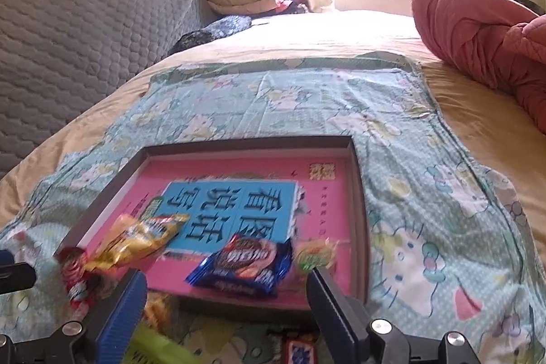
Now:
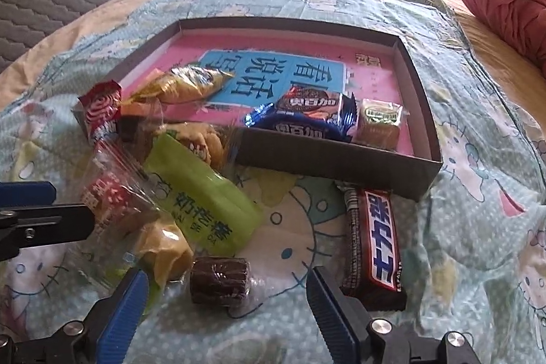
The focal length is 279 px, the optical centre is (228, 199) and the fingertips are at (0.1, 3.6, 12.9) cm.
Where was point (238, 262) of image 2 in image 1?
out of view
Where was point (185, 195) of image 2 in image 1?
[139, 352]
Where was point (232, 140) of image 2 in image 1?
[172, 306]
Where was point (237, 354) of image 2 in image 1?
out of view
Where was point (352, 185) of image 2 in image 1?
[283, 332]
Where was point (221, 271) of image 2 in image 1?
out of view
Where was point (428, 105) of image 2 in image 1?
[376, 219]
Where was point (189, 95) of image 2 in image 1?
[143, 253]
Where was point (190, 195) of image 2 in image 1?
[143, 352]
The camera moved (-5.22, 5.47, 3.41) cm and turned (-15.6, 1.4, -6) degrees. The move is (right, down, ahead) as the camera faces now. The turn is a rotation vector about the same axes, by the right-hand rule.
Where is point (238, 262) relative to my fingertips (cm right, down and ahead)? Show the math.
Match in image 1: out of view, so can't triangulate
Depth ≈ 13.5 cm
Right of the camera = (x - centre x) × depth / focal length = (238 - 228) × 13.5 / 279 = 0.5 cm
Down from the camera = (y - centre y) × depth / focal length = (262 - 199) × 13.5 / 279 = 3.0 cm
Offset = (right, down, depth) - fingertips = (0.5, 3.0, 13.5) - (0.1, 3.6, 12.9) = (0.4, -0.6, 0.6) cm
Would the fingertips close on that exact spot? maybe
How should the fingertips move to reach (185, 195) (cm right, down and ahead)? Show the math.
Match in image 1: (139, 352)
Lens distortion: too large to triangulate
Depth ≈ 15.5 cm
Right of the camera = (x - centre x) × depth / focal length = (185 - 228) × 15.5 / 279 = -2.4 cm
Down from the camera = (y - centre y) × depth / focal length = (195 - 199) × 15.5 / 279 = -0.2 cm
Offset = (right, down, depth) - fingertips = (-2.4, -0.2, 15.5) - (0.1, 3.6, 12.9) = (-2.5, -3.8, 2.6) cm
Would the fingertips close on that exact spot? no
